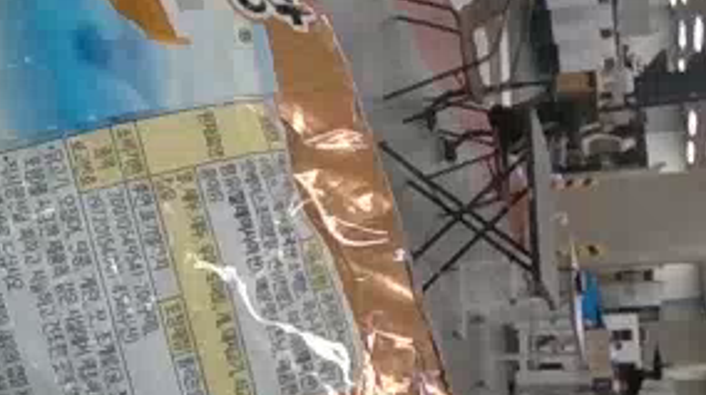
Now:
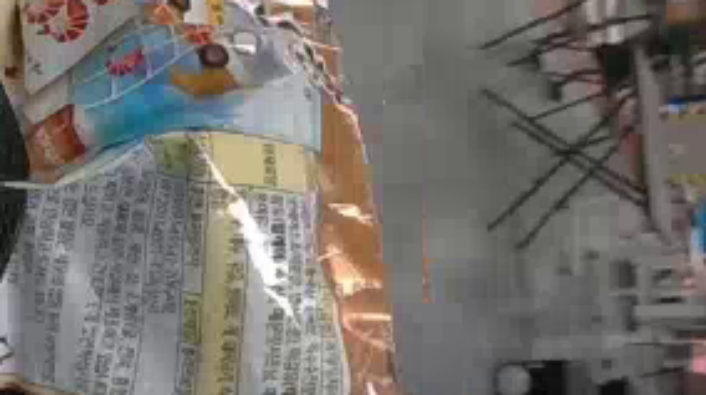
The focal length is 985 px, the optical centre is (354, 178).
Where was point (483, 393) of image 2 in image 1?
out of view
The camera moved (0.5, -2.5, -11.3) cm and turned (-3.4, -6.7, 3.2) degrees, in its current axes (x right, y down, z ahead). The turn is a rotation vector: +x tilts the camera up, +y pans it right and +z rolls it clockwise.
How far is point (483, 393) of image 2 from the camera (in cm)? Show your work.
Match in image 1: out of view, so can't triangulate
Estimated depth ≈ 390.4 cm
